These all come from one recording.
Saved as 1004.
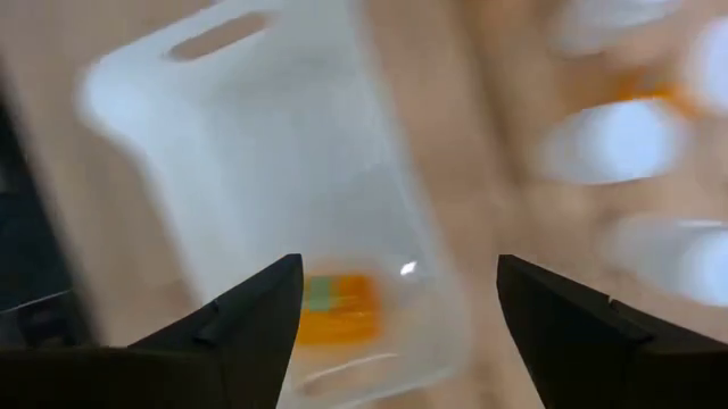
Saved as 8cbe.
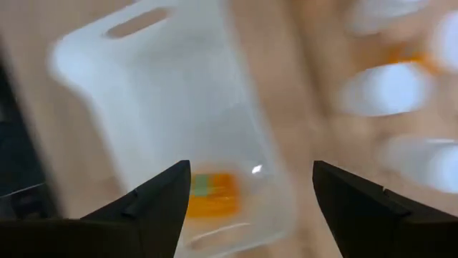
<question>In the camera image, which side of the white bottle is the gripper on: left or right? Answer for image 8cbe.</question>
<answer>left</answer>
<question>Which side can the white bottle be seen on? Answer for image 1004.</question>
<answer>right</answer>
